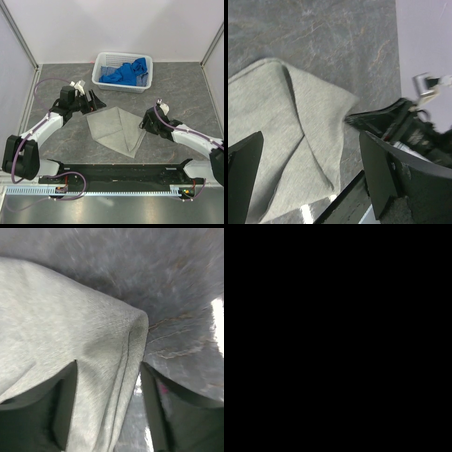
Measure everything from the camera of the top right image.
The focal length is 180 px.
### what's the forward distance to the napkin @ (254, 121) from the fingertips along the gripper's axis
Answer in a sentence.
In the pointing direction, the distance still to close between the jaws and the napkin @ (254, 121) is 7.8cm.

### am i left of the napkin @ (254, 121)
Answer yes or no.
no

